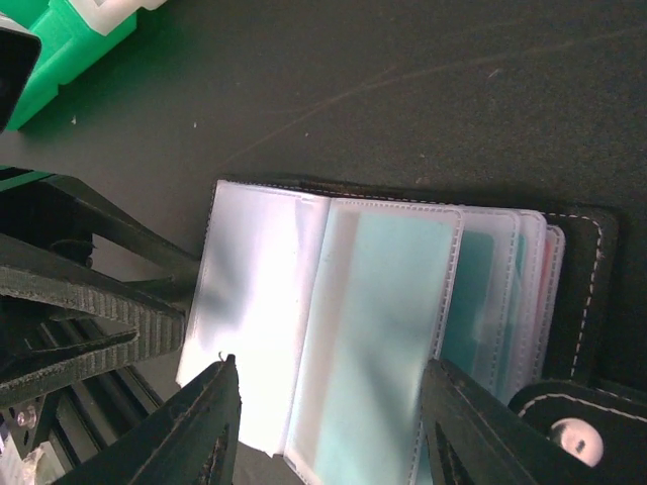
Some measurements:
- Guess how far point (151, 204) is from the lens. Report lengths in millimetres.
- 225 mm
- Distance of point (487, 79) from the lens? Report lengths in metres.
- 0.119 m
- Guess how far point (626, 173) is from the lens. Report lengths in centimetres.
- 9.6 cm
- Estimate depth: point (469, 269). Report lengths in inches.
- 4.0 in
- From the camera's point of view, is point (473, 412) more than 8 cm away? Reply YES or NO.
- NO
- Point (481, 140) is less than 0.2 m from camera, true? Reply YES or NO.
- YES
